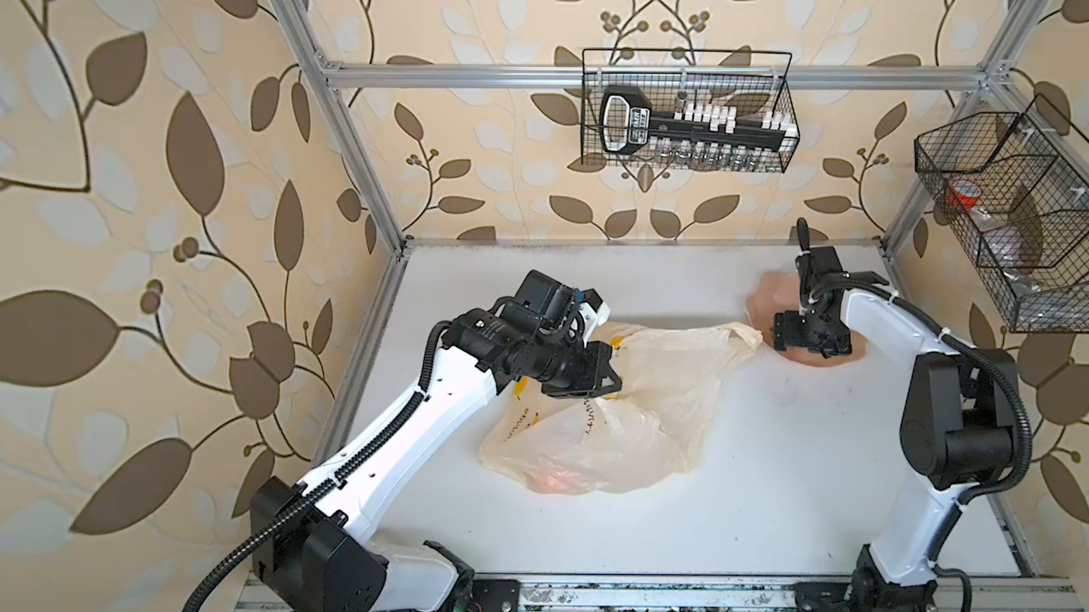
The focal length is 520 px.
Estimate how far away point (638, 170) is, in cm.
110.6
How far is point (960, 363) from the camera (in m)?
0.539
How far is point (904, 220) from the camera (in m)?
1.179
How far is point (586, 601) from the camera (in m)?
0.768
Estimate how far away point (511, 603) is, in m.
0.754
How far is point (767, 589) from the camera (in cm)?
78.2
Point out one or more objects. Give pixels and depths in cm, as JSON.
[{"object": "banana print plastic bag", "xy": [639, 435], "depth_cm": 71.9}, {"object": "black white tool set", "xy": [673, 134], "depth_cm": 85.4}]
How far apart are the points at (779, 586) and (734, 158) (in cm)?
68.6
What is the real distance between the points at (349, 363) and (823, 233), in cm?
111.0
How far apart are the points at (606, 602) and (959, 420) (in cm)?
54.9
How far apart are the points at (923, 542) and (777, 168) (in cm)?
59.9
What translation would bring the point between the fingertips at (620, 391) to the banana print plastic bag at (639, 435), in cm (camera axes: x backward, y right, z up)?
2.1, 2.6, -5.8
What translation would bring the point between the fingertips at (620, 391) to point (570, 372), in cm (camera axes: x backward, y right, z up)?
9.7, -6.4, 4.1
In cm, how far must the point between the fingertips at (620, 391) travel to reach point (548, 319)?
19.3
